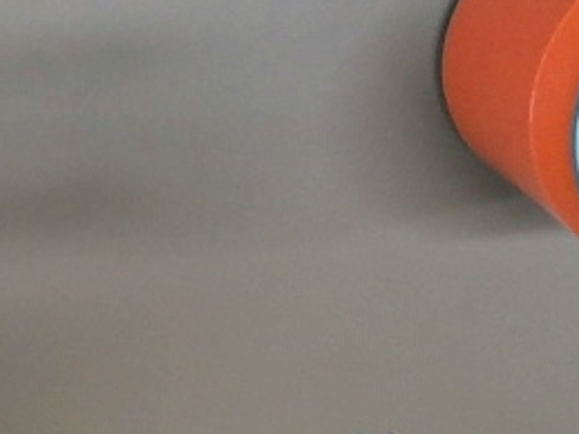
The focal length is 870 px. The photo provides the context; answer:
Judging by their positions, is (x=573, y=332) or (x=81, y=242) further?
(x=573, y=332)

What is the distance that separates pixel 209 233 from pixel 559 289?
0.260m

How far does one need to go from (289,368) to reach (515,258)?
185mm

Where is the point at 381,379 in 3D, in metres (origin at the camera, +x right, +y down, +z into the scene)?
(0.067, 0.122, 0.691)

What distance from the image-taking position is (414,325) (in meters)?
0.676

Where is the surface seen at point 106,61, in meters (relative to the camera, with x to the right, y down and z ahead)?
(-0.127, -0.108, 0.585)

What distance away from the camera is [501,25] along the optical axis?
1.667 feet

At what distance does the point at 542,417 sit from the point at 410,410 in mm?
100

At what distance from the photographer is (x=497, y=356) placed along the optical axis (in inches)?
27.18

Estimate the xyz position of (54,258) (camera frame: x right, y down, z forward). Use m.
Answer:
(-0.176, 0.031, 0.636)

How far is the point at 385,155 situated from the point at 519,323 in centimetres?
16.7

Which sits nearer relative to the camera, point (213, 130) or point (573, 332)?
point (213, 130)

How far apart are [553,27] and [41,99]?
338 mm

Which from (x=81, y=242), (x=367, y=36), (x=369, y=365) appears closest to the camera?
(x=367, y=36)

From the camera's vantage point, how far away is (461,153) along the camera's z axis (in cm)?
63.0

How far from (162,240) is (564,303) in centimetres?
29.9

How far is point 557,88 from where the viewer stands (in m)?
0.437

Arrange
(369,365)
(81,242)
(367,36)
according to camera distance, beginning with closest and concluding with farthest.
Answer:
(367,36), (81,242), (369,365)

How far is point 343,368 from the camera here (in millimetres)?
685

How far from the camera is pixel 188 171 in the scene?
619 millimetres

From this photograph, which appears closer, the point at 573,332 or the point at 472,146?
the point at 472,146

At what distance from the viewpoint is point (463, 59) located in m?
0.556

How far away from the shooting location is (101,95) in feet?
1.948
